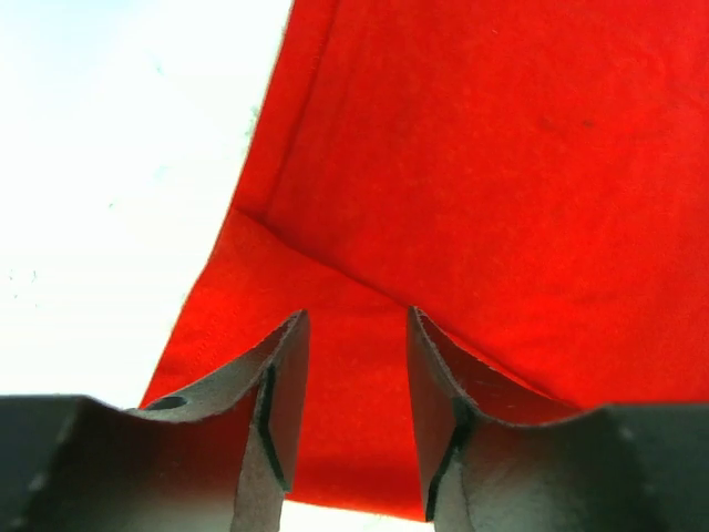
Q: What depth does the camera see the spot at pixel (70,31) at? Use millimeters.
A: 155 millimeters
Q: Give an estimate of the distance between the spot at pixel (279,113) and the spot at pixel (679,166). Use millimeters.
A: 209 millimeters
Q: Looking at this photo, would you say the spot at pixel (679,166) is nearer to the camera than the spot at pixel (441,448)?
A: no
